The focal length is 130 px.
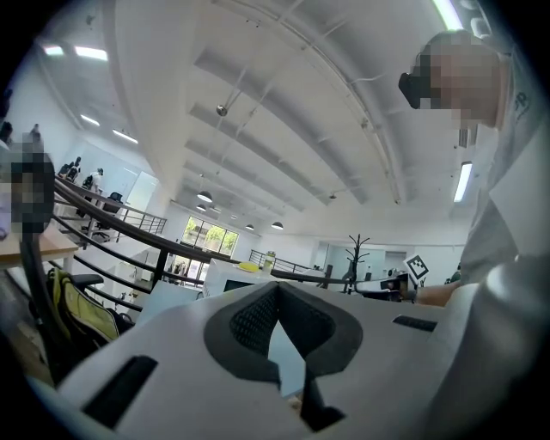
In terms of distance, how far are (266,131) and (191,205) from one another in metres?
5.572

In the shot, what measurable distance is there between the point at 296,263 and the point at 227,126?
214.32 inches

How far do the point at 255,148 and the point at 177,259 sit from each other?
7.389m

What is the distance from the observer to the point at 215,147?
367.0cm

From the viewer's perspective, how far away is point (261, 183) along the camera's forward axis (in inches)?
197.73

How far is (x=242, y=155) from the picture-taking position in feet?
12.535

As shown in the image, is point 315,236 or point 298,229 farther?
point 298,229

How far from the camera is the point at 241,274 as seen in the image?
66.7 centimetres

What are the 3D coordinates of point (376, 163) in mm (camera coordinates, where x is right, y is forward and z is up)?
(2313, 2441, 1302)

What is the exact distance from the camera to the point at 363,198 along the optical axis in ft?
12.957

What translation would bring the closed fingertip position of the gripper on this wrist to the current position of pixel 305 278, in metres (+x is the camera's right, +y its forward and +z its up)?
(0.335, 1.360, -0.663)

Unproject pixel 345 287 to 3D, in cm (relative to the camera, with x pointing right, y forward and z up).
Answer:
(129.2, 211.2, -127.6)

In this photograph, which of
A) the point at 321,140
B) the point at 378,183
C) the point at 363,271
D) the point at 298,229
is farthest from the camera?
the point at 298,229

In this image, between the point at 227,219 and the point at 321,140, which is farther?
the point at 227,219

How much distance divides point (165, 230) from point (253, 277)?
24.741 feet

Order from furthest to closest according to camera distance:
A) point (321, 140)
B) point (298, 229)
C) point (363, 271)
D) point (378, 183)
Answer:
point (298, 229)
point (363, 271)
point (378, 183)
point (321, 140)

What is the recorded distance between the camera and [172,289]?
616mm

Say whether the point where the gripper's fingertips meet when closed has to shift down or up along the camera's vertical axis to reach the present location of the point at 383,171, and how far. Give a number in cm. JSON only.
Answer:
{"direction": "up", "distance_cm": 112.2}

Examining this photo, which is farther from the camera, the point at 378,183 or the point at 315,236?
the point at 315,236

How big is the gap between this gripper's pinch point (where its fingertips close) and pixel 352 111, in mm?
2441

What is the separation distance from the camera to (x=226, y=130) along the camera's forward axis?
284.4 cm

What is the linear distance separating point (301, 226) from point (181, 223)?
6.183 m

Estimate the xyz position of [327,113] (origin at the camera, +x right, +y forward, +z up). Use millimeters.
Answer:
(905, 1843, 1907)

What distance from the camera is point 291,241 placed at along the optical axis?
19.605ft

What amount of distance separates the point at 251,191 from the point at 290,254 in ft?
11.164

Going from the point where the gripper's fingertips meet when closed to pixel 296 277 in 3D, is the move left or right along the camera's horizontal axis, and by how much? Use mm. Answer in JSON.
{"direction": "right", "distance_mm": 206}

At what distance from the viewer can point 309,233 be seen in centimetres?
543.0
